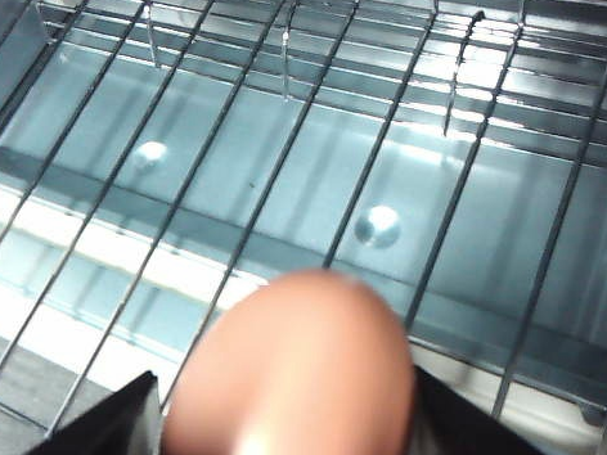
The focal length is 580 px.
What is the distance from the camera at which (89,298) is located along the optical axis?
212 mm

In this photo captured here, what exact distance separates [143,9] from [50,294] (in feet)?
0.437

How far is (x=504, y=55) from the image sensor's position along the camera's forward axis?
0.236 m

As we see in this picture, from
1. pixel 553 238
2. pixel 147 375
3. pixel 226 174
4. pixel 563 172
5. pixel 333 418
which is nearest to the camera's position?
pixel 333 418

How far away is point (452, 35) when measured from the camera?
0.234 m

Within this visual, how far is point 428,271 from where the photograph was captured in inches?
7.30

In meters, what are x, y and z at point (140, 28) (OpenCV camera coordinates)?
(-0.078, -0.095, 0.280)

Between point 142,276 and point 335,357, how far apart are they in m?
0.123

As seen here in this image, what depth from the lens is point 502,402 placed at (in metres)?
0.156

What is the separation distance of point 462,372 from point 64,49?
242mm

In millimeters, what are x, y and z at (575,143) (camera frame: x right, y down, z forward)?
(99, -31, 219)

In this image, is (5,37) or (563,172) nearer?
(563,172)

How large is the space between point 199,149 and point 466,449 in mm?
189

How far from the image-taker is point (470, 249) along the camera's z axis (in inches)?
8.23

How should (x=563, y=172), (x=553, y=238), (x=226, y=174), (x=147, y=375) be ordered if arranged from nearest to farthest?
(x=147, y=375), (x=553, y=238), (x=563, y=172), (x=226, y=174)

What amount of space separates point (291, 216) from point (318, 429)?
0.143 meters

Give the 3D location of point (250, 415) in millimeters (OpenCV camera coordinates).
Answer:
(-9, 30, 92)

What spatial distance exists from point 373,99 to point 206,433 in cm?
18.1

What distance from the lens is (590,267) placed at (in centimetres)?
19.9

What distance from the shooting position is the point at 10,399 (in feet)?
0.744

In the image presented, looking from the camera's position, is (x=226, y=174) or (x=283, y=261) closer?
(x=283, y=261)

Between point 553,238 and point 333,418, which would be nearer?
point 333,418

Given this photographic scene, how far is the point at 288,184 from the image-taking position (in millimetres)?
236
